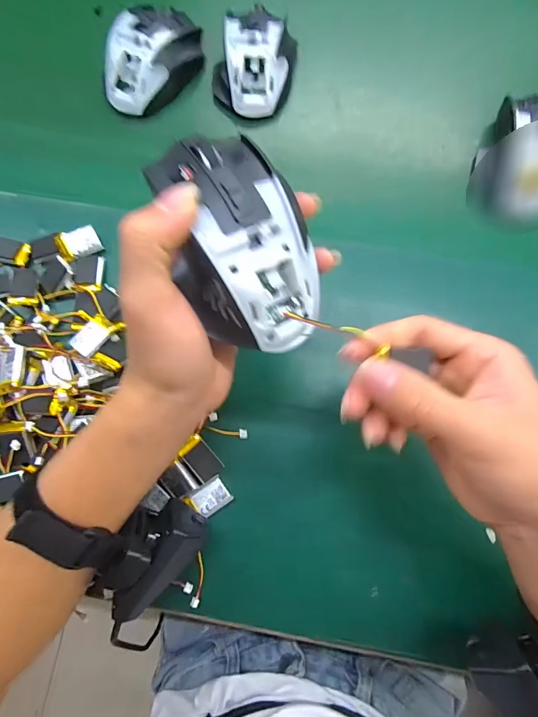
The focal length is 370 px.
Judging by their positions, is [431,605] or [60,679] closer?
[431,605]

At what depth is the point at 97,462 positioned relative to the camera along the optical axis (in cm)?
19.2

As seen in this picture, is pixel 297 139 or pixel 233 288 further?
pixel 297 139

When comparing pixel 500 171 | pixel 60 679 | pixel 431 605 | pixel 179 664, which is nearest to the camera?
pixel 431 605

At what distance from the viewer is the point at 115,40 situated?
338 mm

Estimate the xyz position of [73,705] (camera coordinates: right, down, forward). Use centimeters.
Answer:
(-49.0, 87.3, 93.5)

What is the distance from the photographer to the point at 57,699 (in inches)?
36.58

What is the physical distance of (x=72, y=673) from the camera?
949 millimetres

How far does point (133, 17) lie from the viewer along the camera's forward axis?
0.344 m

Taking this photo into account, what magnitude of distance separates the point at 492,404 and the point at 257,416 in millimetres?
161

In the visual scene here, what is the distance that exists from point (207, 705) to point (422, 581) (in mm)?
238

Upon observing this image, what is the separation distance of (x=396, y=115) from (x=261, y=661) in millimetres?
547

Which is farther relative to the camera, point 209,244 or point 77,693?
point 77,693

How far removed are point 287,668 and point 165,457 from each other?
273 millimetres

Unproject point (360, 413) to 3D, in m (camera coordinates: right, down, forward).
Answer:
(0.045, 0.027, 0.183)

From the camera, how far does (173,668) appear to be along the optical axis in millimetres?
381

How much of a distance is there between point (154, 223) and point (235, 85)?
0.272 m

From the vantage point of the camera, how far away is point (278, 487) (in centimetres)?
27.8

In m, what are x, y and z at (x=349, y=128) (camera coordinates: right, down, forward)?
(0.076, -0.217, 0.351)

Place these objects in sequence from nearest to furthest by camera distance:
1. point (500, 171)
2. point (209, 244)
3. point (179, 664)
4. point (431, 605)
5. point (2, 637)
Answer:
point (209, 244) → point (2, 637) → point (431, 605) → point (500, 171) → point (179, 664)

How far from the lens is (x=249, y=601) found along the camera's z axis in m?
0.258

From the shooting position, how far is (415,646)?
0.239 m

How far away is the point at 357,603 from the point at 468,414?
0.562 feet
